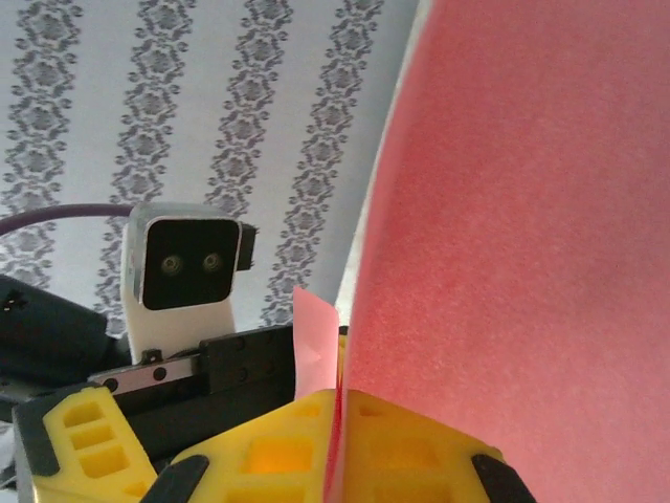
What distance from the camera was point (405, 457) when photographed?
2.78 inches

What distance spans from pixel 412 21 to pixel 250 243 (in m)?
0.604

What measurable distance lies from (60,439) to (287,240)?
1.955 feet

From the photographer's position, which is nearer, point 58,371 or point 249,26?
point 58,371

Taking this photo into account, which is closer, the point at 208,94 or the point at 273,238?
the point at 208,94

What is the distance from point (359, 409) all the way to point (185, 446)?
134 mm

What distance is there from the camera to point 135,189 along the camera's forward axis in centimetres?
61.8

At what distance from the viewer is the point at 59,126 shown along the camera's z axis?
1.862 feet

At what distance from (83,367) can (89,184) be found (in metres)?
0.474

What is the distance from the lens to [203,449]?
0.217ft

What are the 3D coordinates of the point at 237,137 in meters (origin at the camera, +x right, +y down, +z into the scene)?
(-0.153, -0.185, 0.643)

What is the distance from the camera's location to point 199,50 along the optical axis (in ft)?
1.962

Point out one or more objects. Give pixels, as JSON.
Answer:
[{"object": "sheet", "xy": [523, 241]}]

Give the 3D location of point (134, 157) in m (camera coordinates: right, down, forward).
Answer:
(-0.298, -0.146, 0.609)

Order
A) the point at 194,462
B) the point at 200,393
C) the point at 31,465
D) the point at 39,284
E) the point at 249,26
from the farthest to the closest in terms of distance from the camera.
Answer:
the point at 249,26
the point at 39,284
the point at 200,393
the point at 31,465
the point at 194,462

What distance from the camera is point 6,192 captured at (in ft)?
1.869

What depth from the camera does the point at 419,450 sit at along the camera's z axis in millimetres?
70

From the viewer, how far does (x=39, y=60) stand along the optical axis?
21.38 inches
